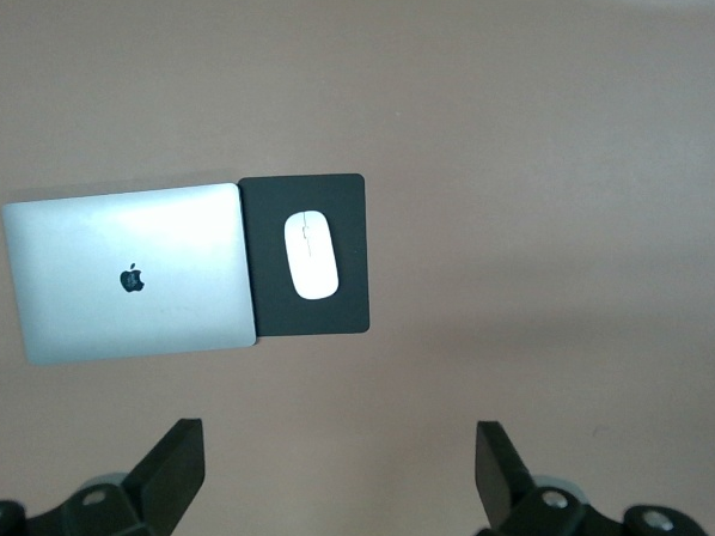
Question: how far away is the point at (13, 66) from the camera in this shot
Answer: approx. 23.0 inches

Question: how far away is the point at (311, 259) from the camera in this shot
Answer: approx. 23.3 inches

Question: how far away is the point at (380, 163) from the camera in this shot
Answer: approx. 23.4 inches

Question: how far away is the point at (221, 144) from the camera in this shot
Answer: approx. 23.3 inches

